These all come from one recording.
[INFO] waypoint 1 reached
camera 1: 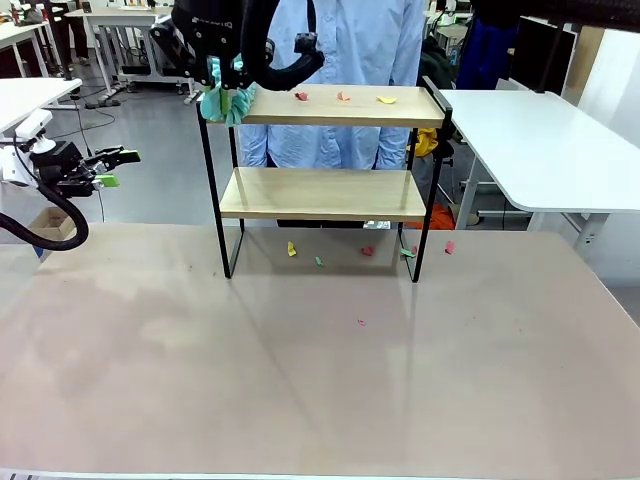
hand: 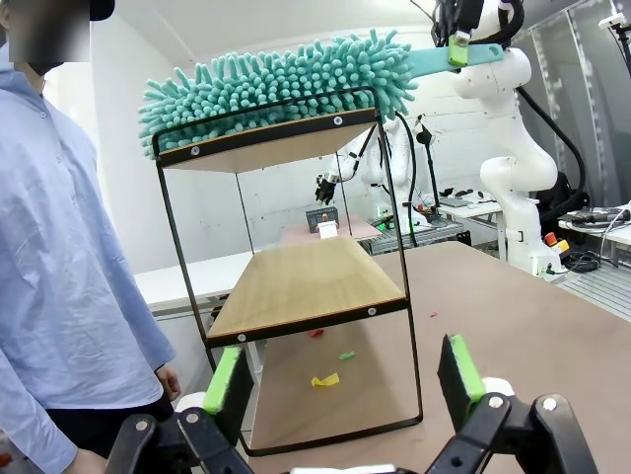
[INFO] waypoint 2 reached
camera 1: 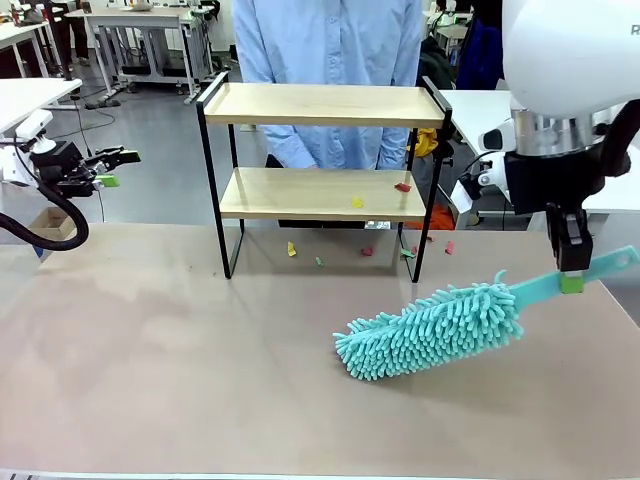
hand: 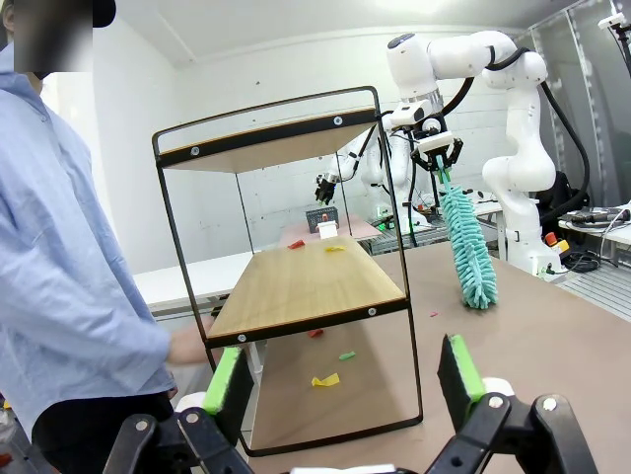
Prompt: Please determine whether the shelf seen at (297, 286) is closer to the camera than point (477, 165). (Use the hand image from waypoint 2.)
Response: yes

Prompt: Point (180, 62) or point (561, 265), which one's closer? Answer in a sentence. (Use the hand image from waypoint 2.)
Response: Between point (561, 265) and point (180, 62), the one more in the foreground is point (561, 265).

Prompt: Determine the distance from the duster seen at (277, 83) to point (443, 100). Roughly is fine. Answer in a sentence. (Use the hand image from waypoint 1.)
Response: The duster seen at (277, 83) and point (443, 100) sit about 3850 millimetres from each other.

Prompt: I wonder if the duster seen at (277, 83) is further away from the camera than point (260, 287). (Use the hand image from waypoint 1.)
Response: no

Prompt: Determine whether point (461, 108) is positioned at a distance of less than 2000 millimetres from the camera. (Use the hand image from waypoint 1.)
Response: no

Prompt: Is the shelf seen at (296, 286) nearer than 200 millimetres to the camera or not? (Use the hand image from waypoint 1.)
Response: no

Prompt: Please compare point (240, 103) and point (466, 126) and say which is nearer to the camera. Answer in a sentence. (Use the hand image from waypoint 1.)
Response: Depth-wise, of point (240, 103) and point (466, 126), the nearer is point (240, 103).

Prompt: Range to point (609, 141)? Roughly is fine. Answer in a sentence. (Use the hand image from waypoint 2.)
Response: From where the picture was taken, point (609, 141) is about 2500 millimetres away.

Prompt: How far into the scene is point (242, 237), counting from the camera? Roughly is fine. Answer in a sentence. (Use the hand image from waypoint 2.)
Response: The camera is separated from point (242, 237) by 3610 millimetres.

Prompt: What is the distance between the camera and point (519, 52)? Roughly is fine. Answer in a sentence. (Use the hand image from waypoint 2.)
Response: Point (519, 52) appears at a camera distance of 706 millimetres.

